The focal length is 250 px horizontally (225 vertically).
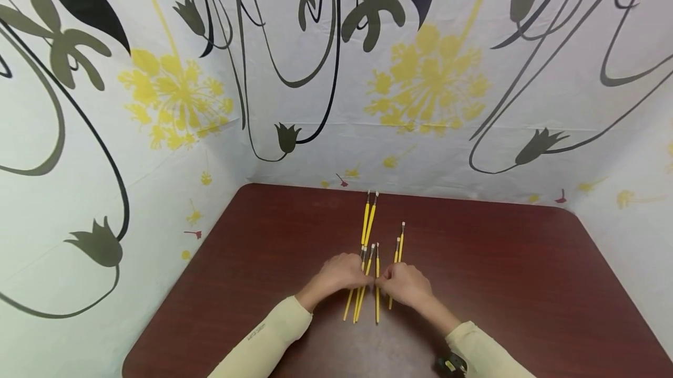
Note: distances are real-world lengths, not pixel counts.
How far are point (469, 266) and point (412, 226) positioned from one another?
0.548 ft

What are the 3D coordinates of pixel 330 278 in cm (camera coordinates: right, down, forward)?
(-0.2, 19.1, 47.8)

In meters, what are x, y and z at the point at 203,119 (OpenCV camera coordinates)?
(-0.318, -0.191, 0.624)

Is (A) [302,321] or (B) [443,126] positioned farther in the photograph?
(B) [443,126]

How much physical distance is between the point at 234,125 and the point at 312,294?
1.725ft

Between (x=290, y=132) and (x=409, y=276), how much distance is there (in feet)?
1.544

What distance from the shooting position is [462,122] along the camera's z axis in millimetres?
558

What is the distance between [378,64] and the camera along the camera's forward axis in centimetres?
49.9

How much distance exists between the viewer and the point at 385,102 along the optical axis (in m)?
0.556

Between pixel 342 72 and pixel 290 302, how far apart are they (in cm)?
50.9

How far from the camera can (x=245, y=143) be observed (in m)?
0.743

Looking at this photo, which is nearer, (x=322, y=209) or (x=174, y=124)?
(x=174, y=124)

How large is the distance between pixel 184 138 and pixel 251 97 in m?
0.198

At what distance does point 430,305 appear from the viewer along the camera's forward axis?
0.435m

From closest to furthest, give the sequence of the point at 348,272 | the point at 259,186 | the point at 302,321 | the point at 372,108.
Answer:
1. the point at 302,321
2. the point at 348,272
3. the point at 372,108
4. the point at 259,186

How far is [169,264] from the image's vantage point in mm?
597

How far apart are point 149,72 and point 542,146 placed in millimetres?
855

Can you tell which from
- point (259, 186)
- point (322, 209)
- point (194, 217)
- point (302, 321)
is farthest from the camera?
point (259, 186)

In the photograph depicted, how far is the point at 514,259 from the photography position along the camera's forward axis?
0.588 meters

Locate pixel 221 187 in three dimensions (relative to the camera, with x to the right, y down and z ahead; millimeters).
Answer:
(-329, -4, 753)

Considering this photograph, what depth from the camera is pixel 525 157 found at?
602 mm

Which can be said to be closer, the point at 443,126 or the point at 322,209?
the point at 443,126

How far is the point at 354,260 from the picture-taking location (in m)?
0.531
